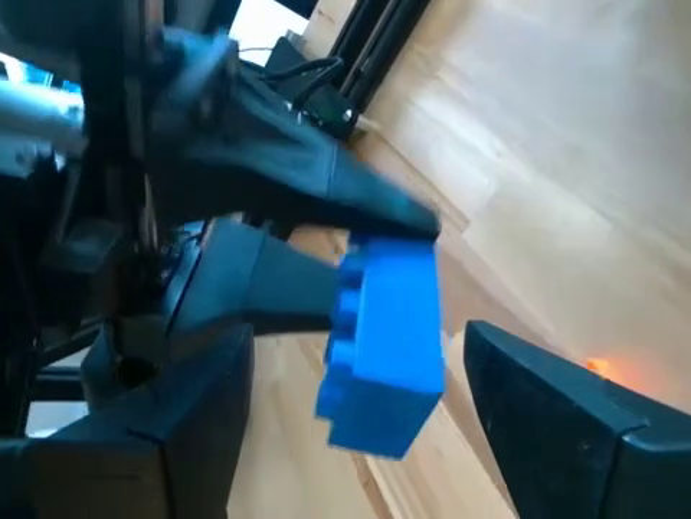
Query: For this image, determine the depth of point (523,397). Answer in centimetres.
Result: 8 centimetres.
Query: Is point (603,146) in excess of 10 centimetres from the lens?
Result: Yes.
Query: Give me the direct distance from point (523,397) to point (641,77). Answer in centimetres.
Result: 25 centimetres.
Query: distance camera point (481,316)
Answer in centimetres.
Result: 31 centimetres.
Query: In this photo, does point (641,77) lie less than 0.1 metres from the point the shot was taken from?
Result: No.
